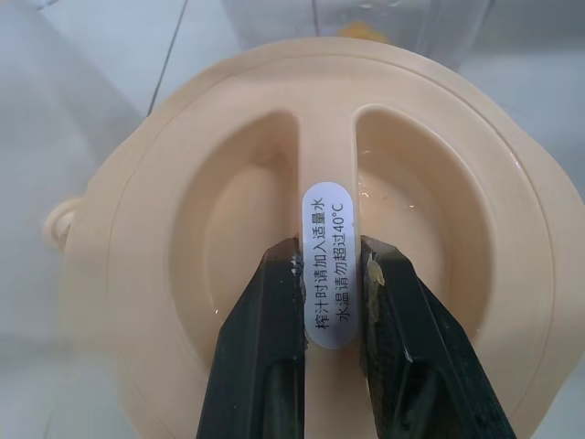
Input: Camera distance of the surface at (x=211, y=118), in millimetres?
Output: 111 mm
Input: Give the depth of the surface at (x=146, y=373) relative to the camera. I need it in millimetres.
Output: 89 mm
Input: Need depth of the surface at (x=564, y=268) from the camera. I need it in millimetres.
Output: 95 mm
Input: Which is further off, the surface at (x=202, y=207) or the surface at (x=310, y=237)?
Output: the surface at (x=202, y=207)
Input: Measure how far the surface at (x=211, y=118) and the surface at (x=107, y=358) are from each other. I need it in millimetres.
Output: 73 mm
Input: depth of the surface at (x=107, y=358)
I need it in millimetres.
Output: 92 mm
